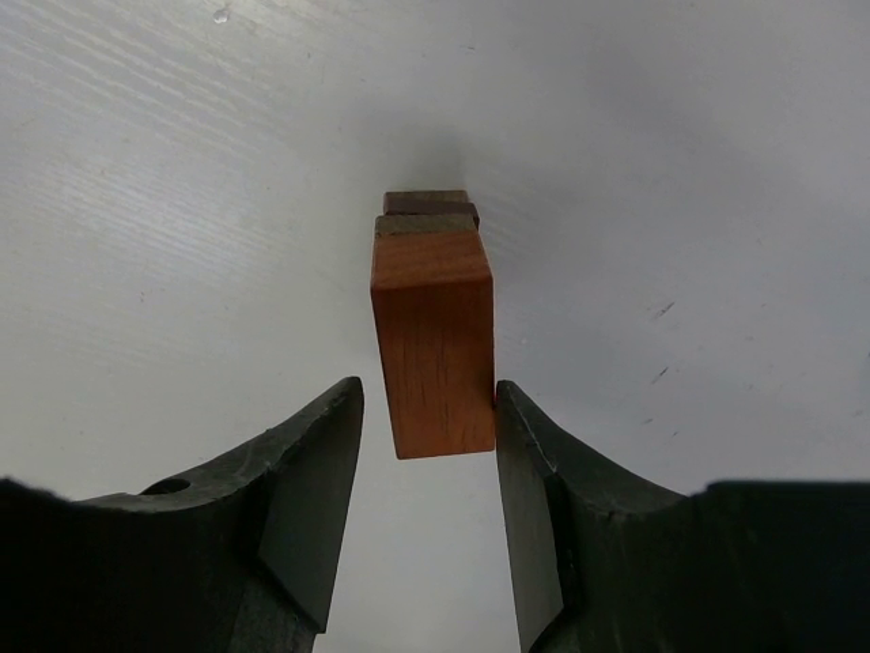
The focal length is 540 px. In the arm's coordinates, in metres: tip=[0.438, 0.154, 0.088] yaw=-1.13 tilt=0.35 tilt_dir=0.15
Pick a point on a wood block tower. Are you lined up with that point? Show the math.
Wood block tower: at (432, 340)
Spot straight below the gripper: (426, 391)
Error right in the image ≈ 0.002 m
Error up in the image ≈ 0.018 m
Image right, in the arm's axes = (cos(yaw), sin(yaw)) = (cos(-1.13), sin(-1.13)) = (0.427, -0.904)
Image up, in the arm's axes = (-sin(yaw), cos(yaw)) = (0.904, 0.427)
Move = error right × image right + error up × image up = 0.002 × (0.427, -0.904) + 0.018 × (0.904, 0.427) = (0.017, 0.006) m
Goal = tip + move = (0.438, 0.154) + (0.017, 0.006) = (0.455, 0.160) m
Length of the move = √(0.017² + 0.006²) = 0.018 m
Lined up (within 0.02 m)? 0.018 < 0.02, so yes
